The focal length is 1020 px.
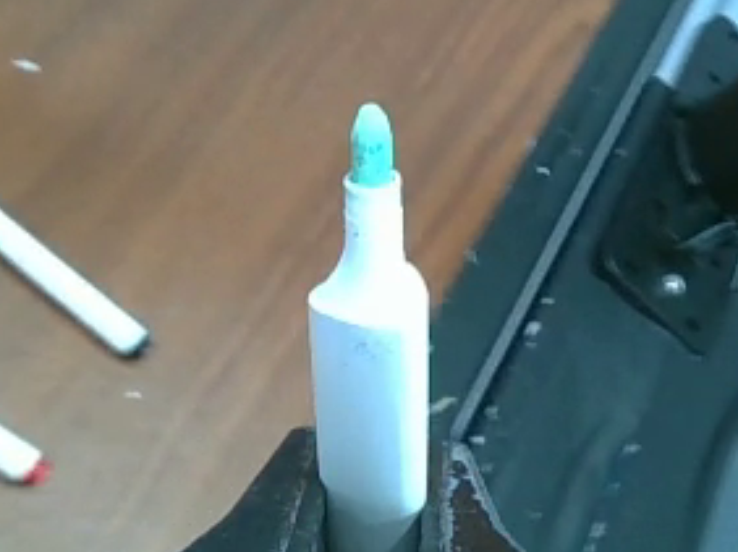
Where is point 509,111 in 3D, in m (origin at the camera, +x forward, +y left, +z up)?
(0.444, -0.062, 0.072)

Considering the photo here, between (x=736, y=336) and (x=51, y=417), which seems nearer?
(x=51, y=417)

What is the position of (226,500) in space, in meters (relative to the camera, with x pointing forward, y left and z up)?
(0.319, 0.044, -0.070)

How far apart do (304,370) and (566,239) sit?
0.15m

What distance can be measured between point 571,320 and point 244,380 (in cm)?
14.9

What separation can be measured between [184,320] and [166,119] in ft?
0.23

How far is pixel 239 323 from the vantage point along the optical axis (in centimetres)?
34.2

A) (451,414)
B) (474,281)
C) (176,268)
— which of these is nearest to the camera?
(176,268)

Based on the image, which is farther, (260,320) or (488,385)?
(488,385)

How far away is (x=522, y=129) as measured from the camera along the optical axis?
0.45 m

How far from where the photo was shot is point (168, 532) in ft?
1.01

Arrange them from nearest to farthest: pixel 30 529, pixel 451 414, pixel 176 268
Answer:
pixel 30 529, pixel 176 268, pixel 451 414

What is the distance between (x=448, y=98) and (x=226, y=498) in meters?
0.20

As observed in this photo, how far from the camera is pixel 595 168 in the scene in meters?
0.46

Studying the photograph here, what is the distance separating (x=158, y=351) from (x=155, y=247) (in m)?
0.04

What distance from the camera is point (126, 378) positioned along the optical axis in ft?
1.04

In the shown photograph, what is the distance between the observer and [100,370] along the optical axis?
1.026 feet

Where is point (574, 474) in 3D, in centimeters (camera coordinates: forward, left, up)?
(38.9, -8.0, -7.7)

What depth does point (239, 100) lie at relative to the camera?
37.2cm

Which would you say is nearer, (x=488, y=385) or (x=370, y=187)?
(x=370, y=187)

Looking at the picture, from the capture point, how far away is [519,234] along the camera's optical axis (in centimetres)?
42.5

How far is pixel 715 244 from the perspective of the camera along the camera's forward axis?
467mm

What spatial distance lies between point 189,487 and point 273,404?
40 mm
